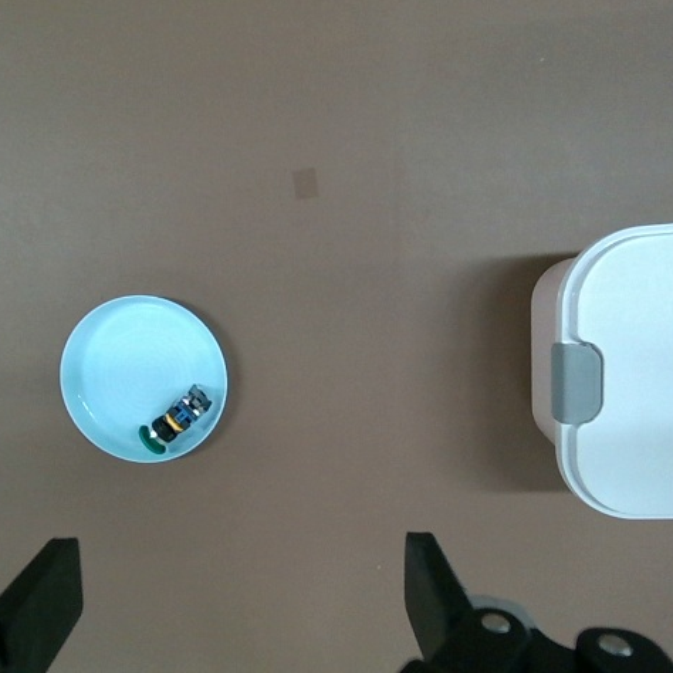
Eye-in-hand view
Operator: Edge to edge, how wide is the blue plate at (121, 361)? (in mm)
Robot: 187 mm.
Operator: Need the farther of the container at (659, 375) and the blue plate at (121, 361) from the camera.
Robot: The blue plate.
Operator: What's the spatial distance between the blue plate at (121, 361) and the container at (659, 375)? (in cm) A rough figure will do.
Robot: 51 cm.
